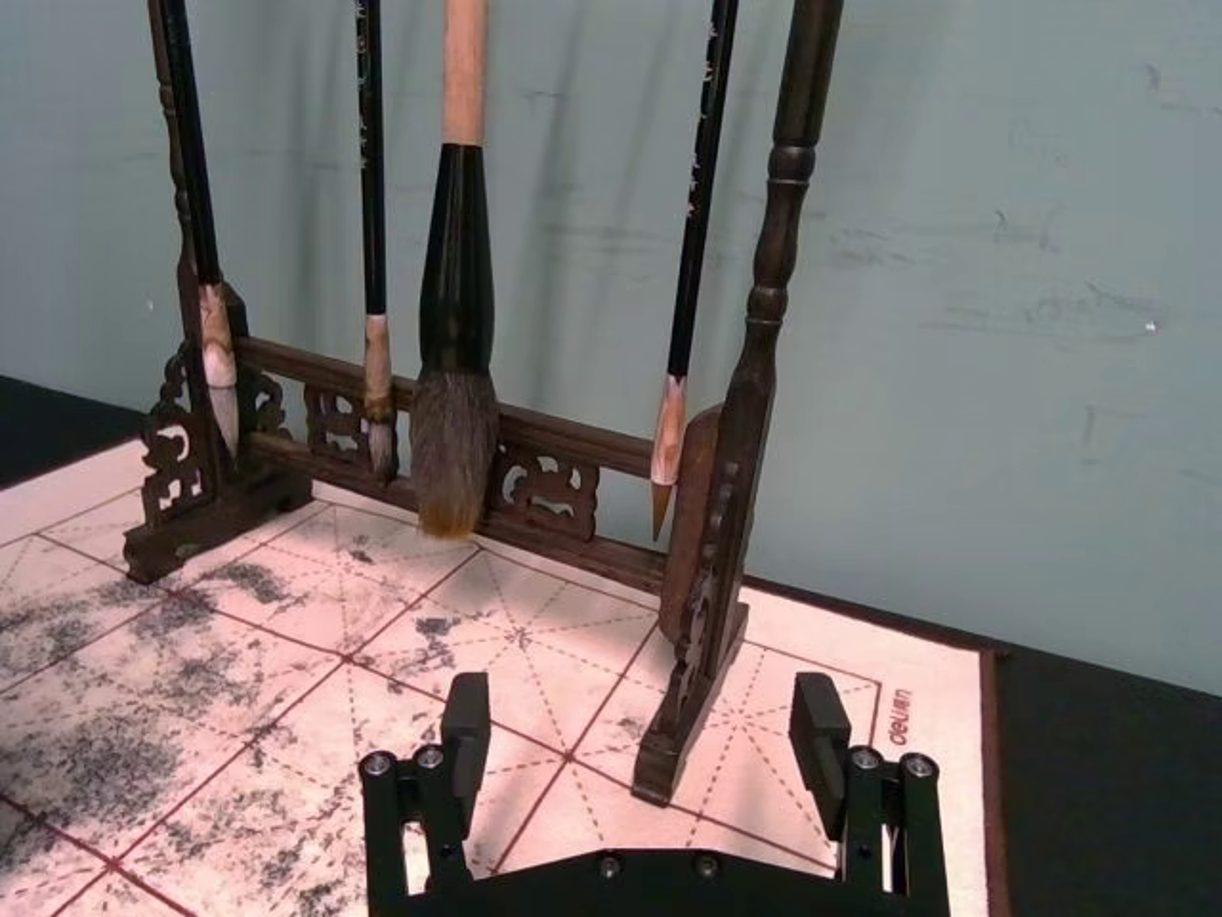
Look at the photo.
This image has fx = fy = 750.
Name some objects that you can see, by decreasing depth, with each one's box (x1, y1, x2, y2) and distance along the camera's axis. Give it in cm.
1. large calligraphy brush: [160, 0, 239, 458]; 31.9 cm
2. large calligraphy brush: [355, 0, 397, 481]; 29.7 cm
3. dark wooden brush stand: [124, 0, 842, 806]; 29.4 cm
4. white calligraphy practice mat: [0, 443, 1002, 917]; 26.3 cm
5. large calligraphy brush: [411, 0, 498, 539]; 26.2 cm
6. large calligraphy brush: [651, 0, 739, 539]; 24.8 cm

